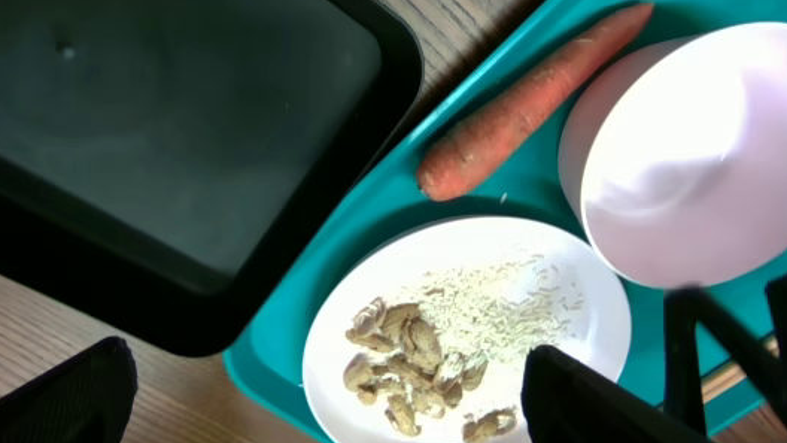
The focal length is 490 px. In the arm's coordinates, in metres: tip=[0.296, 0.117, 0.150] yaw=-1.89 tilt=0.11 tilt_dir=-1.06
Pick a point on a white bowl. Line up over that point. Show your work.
White bowl: pixel (681, 154)
Where the gripper would land: (307, 144)
Offset right in the image ≈ 0.196 m
Offset up in the image ≈ -0.006 m
Image right, in the arm's axes = (cos(yaw), sin(yaw)) = (cos(-1.89), sin(-1.89)) = (-0.314, -0.949)
Image up, in the arm's axes = (-sin(yaw), cos(yaw)) = (0.949, -0.314)
Move = offset right × image right + offset up × image up = 0.196 × (-0.314, -0.949) + (-0.006) × (0.949, -0.314) = (-0.067, -0.184) m
Target = tip + move = (0.296, 0.117) + (-0.067, -0.184) = (0.229, -0.067) m
Distance to move = √((-0.067)² + (-0.184)²) = 0.196 m
Lined up before moving (within 0.02 m)? 0.196 ≥ 0.02, so no
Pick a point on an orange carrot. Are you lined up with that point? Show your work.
Orange carrot: pixel (480, 143)
Where the gripper would land: (307, 144)
Offset right in the image ≈ 0.077 m
Offset up in the image ≈ 0.007 m
Image right, in the arm's axes = (cos(yaw), sin(yaw)) = (cos(-1.89), sin(-1.89)) = (-0.314, -0.949)
Image up, in the arm's axes = (-sin(yaw), cos(yaw)) = (0.949, -0.314)
Move = offset right × image right + offset up × image up = 0.077 × (-0.314, -0.949) + 0.007 × (0.949, -0.314) = (-0.018, -0.075) m
Target = tip + move = (0.296, 0.117) + (-0.018, -0.075) = (0.278, 0.042) m
Distance to move = √((-0.018)² + (-0.075)²) = 0.077 m
Lined up (within 0.02 m)? 0.077 ≥ 0.02, so no
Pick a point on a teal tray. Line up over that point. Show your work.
Teal tray: pixel (383, 208)
Where the gripper would land: (307, 144)
Offset right in the image ≈ 0.040 m
Offset up in the image ≈ -0.034 m
Image right, in the arm's axes = (cos(yaw), sin(yaw)) = (cos(-1.89), sin(-1.89)) = (-0.314, -0.949)
Image up, in the arm's axes = (-sin(yaw), cos(yaw)) = (0.949, -0.314)
Move = offset right × image right + offset up × image up = 0.040 × (-0.314, -0.949) + (-0.034) × (0.949, -0.314) = (-0.045, -0.027) m
Target = tip + move = (0.296, 0.117) + (-0.045, -0.027) = (0.251, 0.090) m
Distance to move = √((-0.045)² + (-0.027)²) = 0.052 m
Lined up before moving (within 0.02 m)? 0.052 ≥ 0.02, so no
